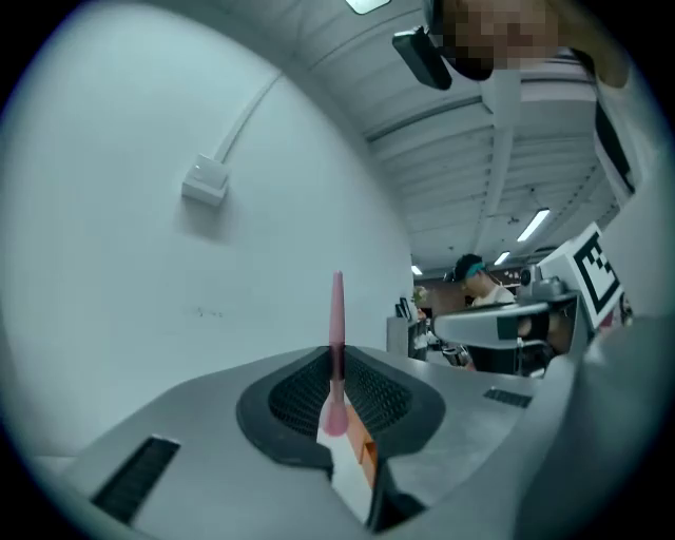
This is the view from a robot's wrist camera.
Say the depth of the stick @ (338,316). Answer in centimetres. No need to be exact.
11 centimetres
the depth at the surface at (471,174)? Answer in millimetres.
1435 millimetres
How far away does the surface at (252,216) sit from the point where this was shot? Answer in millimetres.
354 millimetres
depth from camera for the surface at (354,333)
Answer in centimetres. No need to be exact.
66 centimetres
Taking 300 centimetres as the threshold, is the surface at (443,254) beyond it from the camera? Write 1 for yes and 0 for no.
1
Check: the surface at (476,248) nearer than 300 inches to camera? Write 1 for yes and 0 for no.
1
